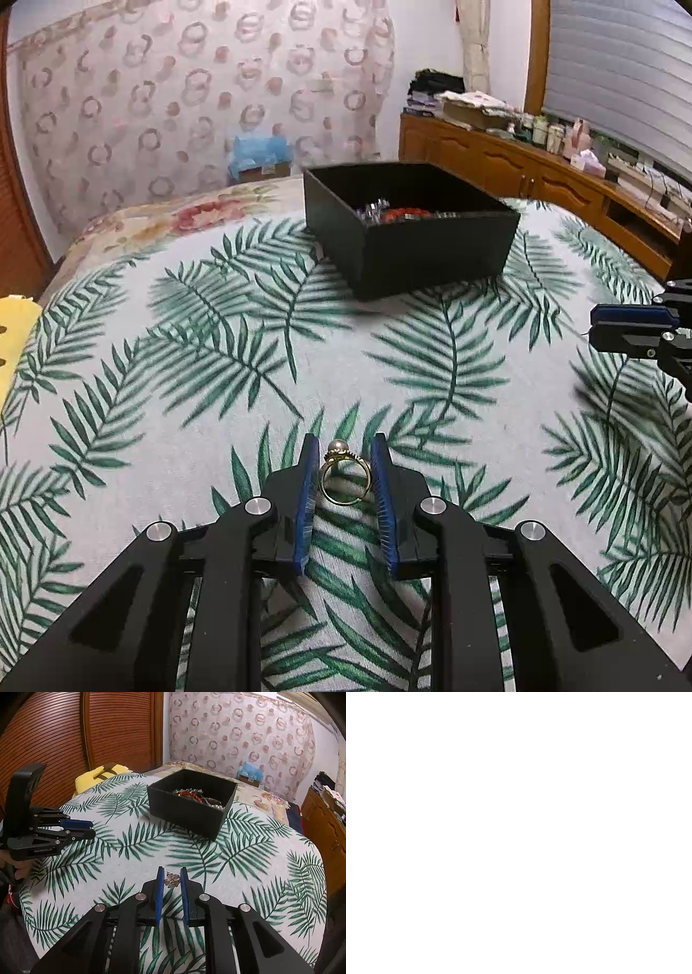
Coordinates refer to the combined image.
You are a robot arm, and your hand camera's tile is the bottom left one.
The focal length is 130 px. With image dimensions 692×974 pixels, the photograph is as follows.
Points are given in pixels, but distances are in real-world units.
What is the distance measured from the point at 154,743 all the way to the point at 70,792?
945mm

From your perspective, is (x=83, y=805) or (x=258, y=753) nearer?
(x=83, y=805)

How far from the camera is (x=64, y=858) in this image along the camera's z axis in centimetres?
17.0

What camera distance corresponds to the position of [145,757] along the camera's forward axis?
1131 millimetres

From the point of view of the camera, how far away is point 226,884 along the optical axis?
0.492ft

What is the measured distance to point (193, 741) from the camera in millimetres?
1683

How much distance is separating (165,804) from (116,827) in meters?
0.095

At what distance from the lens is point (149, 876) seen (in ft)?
0.522

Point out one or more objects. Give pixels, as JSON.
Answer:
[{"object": "red beaded strand", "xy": [190, 794]}]

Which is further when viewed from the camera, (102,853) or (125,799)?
(125,799)

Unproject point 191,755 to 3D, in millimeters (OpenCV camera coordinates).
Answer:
(312, -1353, 1866)

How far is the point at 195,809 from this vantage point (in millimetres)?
181

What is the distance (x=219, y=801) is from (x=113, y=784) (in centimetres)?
30.9

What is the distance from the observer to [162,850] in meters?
0.188

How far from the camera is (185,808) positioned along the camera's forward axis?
19.0 cm

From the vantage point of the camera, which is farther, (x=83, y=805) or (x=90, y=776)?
(x=90, y=776)

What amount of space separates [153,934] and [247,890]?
0.125 m

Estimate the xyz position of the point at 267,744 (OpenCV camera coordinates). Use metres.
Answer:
(1.312, -1.298, 1.134)
